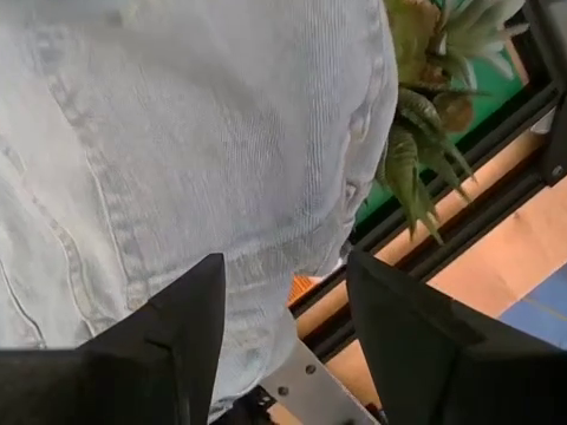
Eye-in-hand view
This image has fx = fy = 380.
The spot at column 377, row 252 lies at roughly 32 centimetres from the camera.
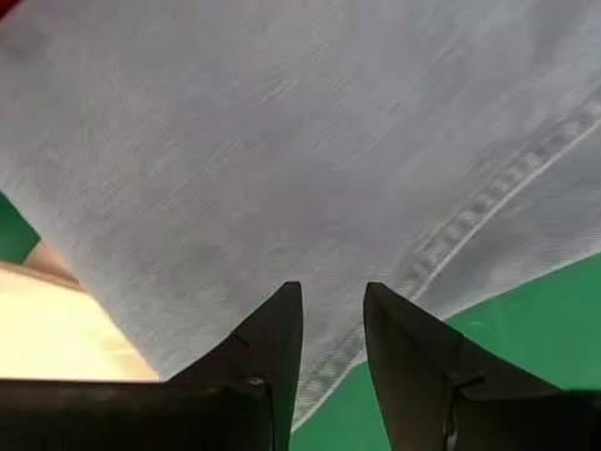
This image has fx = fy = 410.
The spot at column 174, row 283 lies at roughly 20 centimetres from the camera.
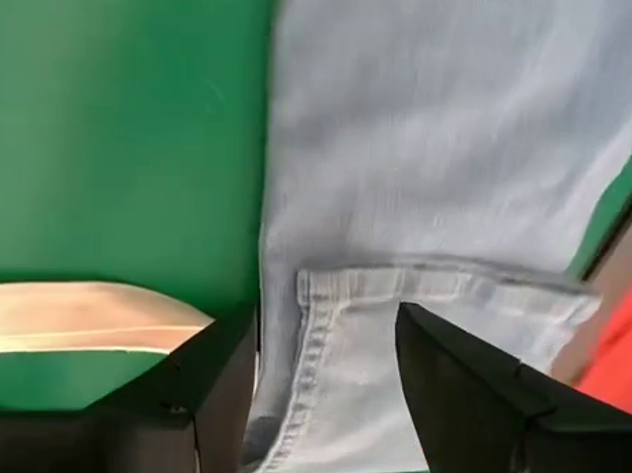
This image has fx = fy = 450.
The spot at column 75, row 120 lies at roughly 17 centimetres from the camera.
